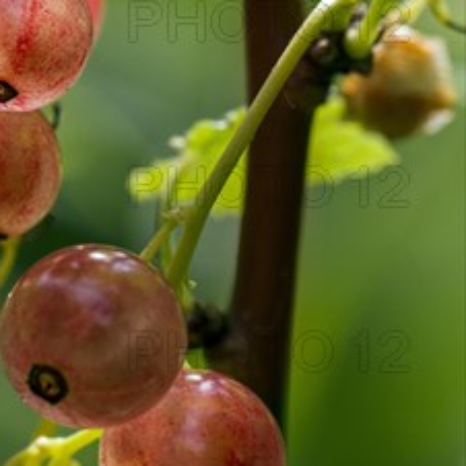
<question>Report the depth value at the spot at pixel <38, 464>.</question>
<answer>It's roughly 16.0cm from the lens.</answer>
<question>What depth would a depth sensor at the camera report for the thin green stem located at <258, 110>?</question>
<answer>Maybe 14.8cm.</answer>
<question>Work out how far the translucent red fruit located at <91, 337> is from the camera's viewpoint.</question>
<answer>Depth: 14.3cm.</answer>
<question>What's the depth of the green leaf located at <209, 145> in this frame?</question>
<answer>About 18.3cm from the camera.</answer>
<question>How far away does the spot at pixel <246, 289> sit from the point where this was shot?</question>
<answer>Its depth is about 17.0cm.</answer>
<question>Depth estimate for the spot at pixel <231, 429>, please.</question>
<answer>It's 14.5cm away.</answer>
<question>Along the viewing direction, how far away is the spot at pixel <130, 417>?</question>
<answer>Depth: 14.3cm.</answer>
